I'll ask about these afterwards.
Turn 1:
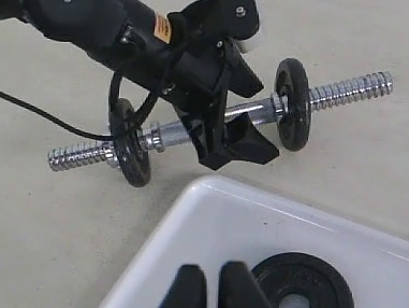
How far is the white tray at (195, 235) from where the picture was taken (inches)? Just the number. 19.9
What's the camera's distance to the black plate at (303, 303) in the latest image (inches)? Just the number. 17.1
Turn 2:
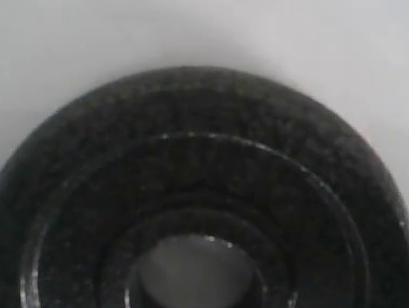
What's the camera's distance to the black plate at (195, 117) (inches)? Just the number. 3.6
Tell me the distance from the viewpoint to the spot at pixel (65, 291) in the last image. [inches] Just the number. 4.0
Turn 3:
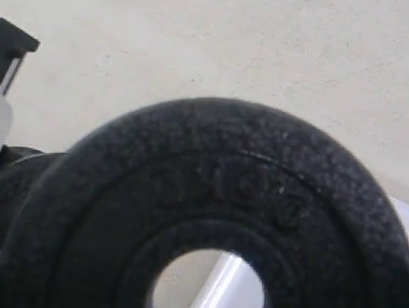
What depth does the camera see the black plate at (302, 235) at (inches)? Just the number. 3.9
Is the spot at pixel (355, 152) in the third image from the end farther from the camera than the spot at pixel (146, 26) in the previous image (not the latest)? yep
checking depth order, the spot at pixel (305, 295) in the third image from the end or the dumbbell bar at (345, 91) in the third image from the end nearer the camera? spot at pixel (305, 295) in the third image from the end
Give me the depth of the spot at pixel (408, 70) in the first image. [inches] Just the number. 23.1
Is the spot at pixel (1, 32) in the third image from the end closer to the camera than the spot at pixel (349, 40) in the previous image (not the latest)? nope
